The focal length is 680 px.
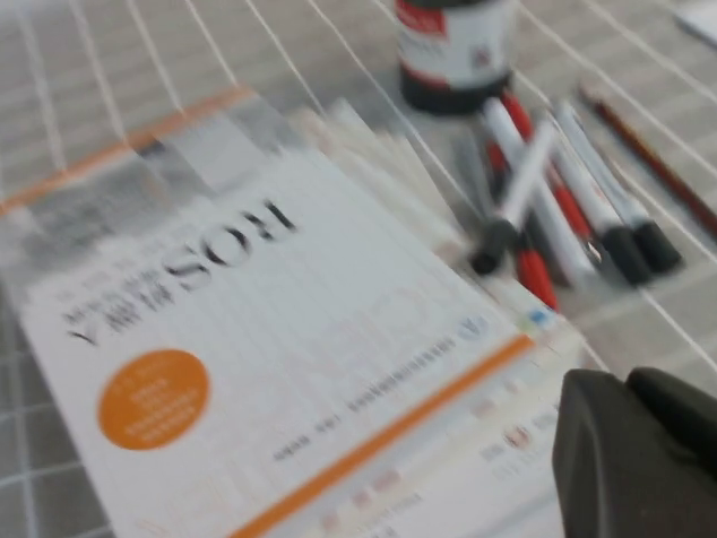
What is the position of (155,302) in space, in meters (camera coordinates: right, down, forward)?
(-0.102, 0.017, 0.343)

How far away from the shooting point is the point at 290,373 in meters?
0.307

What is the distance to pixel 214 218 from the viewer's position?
1.231 feet

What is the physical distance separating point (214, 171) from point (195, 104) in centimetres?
15.5

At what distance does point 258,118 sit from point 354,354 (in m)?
0.188

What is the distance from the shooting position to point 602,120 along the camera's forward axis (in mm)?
469

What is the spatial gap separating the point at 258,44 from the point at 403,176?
0.224 meters

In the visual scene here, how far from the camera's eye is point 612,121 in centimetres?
46.5

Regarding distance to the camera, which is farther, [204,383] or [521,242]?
[521,242]

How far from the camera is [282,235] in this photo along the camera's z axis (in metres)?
0.361

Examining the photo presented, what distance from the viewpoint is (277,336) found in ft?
1.052

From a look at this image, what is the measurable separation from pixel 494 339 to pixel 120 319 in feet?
0.596

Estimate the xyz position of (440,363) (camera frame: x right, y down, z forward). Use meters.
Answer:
(0.036, 0.042, 0.303)

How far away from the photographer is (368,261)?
344 mm

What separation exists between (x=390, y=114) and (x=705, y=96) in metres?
0.212

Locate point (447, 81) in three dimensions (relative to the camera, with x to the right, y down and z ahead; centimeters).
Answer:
(6.0, -12.7, 46.9)

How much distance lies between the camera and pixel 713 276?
377mm

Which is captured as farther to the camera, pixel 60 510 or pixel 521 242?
pixel 521 242

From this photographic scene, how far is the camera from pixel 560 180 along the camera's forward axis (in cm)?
42.1

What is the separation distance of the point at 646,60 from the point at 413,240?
27.0 centimetres

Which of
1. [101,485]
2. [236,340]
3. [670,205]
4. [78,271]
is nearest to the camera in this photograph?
[101,485]

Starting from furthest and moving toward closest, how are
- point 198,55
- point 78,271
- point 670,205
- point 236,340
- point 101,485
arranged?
1. point 198,55
2. point 670,205
3. point 78,271
4. point 236,340
5. point 101,485

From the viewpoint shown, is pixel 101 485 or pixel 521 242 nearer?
pixel 101 485
